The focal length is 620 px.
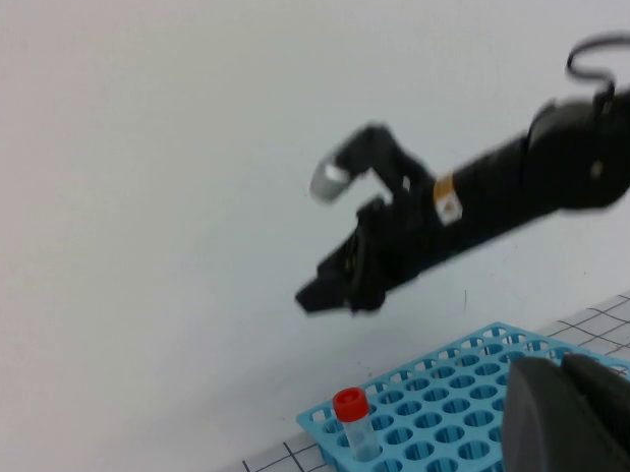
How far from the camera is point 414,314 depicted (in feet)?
2.442

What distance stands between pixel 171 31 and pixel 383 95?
232 millimetres

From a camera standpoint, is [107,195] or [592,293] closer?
[107,195]

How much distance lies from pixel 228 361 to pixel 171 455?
11.2 centimetres

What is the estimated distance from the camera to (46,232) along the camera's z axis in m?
0.566

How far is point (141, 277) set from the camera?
607 millimetres

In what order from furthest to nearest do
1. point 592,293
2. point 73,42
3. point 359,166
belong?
point 592,293 > point 73,42 > point 359,166

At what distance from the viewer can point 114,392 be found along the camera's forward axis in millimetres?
614

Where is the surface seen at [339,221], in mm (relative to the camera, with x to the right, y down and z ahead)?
(27, -16, 683)

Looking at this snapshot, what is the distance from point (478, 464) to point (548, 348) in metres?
0.197

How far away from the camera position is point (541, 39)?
2.461 ft

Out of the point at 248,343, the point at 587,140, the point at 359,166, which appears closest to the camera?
the point at 587,140

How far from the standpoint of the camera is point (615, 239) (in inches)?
33.85

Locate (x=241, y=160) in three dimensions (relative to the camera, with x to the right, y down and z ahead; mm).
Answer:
(-74, -77, 627)

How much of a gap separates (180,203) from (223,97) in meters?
0.113

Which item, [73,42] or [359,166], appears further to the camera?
[73,42]

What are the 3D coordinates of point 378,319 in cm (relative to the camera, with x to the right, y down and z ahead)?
(7.4, 9.9, 72.5)

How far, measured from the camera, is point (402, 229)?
443 millimetres

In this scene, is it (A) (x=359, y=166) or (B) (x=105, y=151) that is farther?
(B) (x=105, y=151)

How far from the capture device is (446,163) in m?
0.725

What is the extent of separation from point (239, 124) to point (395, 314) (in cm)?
29.0

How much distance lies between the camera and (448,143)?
722 mm
